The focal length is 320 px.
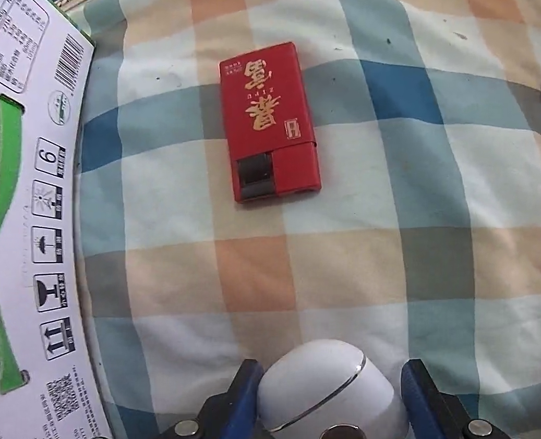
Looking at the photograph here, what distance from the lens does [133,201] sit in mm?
134

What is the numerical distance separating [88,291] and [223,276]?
0.070 meters

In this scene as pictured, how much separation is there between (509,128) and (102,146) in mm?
186

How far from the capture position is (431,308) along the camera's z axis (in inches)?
4.16

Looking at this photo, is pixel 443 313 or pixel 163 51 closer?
pixel 443 313

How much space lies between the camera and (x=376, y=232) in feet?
0.373

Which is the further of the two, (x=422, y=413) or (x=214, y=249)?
(x=214, y=249)

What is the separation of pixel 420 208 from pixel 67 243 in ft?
0.503

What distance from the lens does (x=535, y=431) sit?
86 millimetres

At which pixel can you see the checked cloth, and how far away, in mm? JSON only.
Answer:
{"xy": [459, 251], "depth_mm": 106}

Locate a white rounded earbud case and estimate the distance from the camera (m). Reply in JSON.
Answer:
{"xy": [331, 421], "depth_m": 0.085}

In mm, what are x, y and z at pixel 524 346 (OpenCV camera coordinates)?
(104, 49, 94)

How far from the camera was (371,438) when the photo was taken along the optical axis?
8.3cm

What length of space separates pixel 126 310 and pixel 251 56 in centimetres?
11.9

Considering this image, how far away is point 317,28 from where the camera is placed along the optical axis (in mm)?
126

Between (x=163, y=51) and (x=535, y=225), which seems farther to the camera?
(x=163, y=51)

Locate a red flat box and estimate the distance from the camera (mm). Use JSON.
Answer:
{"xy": [269, 121], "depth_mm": 120}

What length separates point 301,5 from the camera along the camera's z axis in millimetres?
129

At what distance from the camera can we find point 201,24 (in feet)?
0.453

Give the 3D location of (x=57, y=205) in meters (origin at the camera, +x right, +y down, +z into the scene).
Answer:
(-0.099, -0.012, 0.125)
